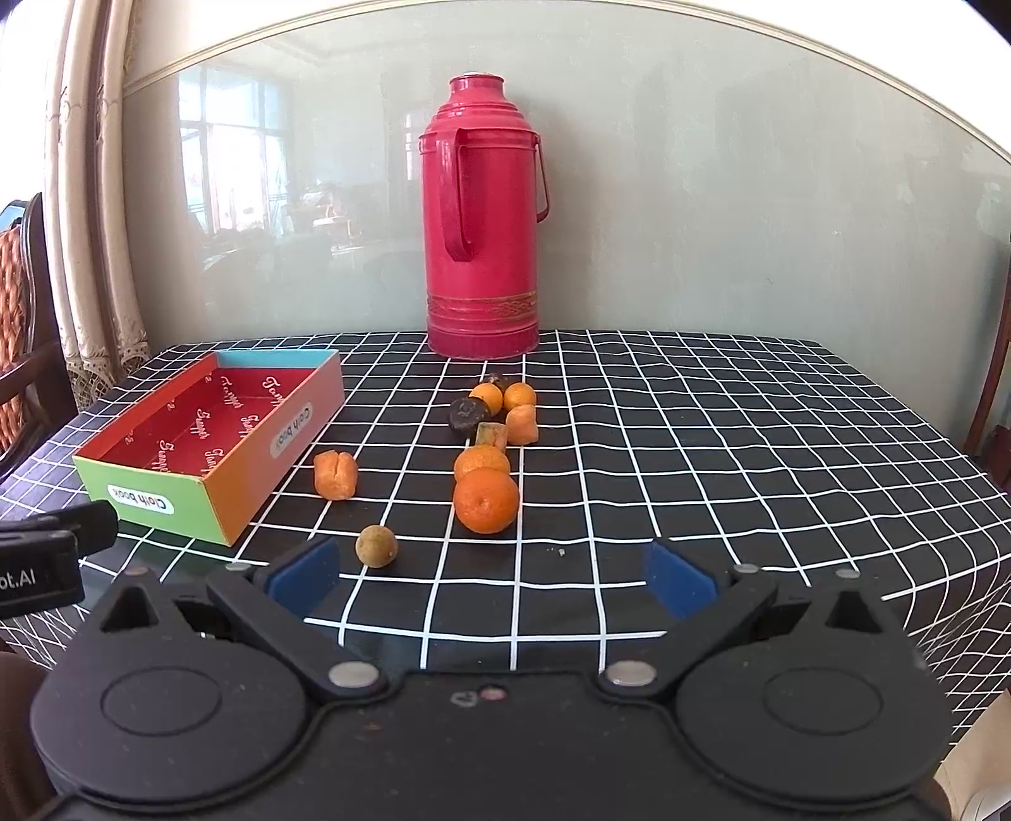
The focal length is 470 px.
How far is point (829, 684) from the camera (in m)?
0.045
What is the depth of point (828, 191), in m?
0.545
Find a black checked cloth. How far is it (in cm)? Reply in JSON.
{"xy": [727, 443], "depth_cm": 38.2}
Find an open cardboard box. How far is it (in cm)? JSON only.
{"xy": [158, 499], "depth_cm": 25.9}
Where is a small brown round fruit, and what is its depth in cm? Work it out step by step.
Location: (376, 547)
Endpoints: (354, 546), (398, 546)
Size in pixels = 398 − 354 = 44 px
Real size ≈ 2.5 cm
Distance from the camera = focal length × real size / size in pixels = 470 × 2.5 / 44 = 26.7 cm
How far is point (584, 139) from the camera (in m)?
0.558
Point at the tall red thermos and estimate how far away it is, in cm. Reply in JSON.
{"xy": [484, 221], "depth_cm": 48.6}
